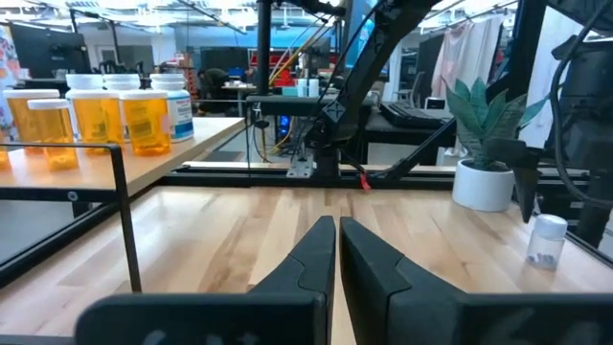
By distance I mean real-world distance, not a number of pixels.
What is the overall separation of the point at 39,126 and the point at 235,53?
14.328 feet

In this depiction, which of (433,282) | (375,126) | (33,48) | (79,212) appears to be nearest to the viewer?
(433,282)

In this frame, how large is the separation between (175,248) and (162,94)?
8.31 inches

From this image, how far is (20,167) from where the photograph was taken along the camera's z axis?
0.29 metres

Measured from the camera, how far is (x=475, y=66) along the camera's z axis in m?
3.62

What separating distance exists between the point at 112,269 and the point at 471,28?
415.5cm

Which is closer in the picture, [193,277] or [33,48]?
[193,277]

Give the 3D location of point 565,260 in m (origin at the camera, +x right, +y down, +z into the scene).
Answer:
(0.339, 0.112, 0.405)

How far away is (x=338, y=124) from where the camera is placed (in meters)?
0.60

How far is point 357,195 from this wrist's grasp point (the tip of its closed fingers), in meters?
0.51

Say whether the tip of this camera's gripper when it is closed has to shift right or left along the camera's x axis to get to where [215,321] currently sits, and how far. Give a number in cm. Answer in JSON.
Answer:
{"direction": "left", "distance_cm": 2.1}

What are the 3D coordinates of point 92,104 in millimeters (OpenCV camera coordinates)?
(-233, -76, 329)

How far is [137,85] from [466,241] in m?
0.50

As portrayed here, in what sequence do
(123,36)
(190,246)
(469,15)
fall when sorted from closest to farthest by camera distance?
1. (190,246)
2. (469,15)
3. (123,36)

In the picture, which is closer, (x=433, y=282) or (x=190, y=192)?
(x=433, y=282)

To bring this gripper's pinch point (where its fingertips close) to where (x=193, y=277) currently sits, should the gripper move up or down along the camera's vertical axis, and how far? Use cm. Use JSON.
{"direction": "down", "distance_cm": 10.3}

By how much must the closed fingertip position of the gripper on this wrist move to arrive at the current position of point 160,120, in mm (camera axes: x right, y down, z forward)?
(-175, -80, 232)

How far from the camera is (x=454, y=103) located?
538 millimetres

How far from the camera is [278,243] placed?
1.453 feet

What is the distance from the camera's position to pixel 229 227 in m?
0.49

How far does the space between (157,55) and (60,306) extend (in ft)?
14.96

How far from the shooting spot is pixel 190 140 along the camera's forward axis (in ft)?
1.34

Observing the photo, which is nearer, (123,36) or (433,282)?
(433,282)

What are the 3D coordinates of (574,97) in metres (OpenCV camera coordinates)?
(0.298, -0.088, 0.345)

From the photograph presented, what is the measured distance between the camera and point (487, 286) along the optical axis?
35.7 cm

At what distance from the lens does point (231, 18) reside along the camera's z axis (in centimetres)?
418.0

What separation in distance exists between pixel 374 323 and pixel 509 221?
1.795ft
